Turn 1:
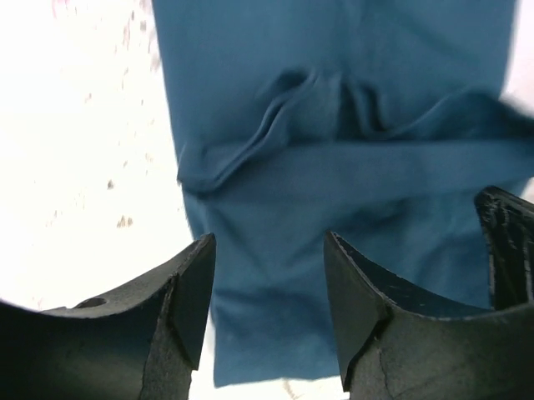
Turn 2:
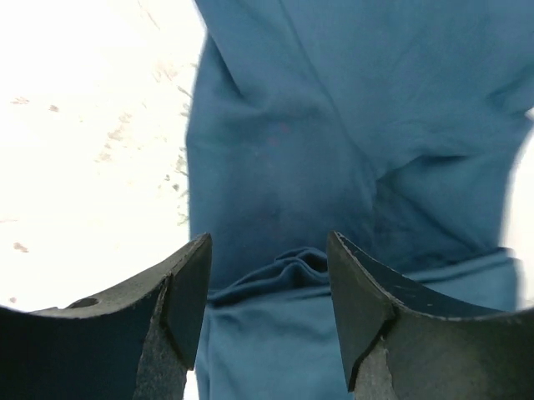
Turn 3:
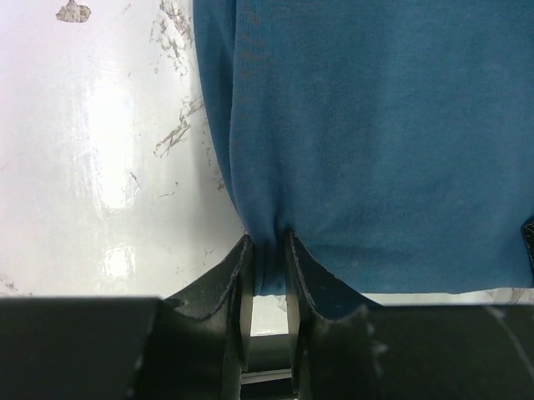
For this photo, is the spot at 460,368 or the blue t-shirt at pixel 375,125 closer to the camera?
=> The spot at 460,368.
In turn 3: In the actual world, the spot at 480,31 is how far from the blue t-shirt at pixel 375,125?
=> 6.0 centimeters.
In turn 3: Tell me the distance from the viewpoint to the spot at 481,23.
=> 13.9 centimeters.
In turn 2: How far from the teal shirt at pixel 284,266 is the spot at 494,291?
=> 13.4 centimeters.
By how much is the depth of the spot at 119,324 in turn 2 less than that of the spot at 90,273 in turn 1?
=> 14.5 centimeters.
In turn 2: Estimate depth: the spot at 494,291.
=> 20.5 centimeters.
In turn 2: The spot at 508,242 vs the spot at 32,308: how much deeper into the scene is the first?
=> 3.7 centimeters.
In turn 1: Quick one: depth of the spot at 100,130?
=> 19.8 centimeters.
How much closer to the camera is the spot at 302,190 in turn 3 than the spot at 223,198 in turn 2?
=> 7.1 centimeters.
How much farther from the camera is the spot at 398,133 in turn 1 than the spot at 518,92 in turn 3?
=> 5.2 centimeters.
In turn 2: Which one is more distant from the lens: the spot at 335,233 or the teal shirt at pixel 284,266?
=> The teal shirt at pixel 284,266.
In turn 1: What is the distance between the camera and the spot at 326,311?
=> 20.7 centimeters.
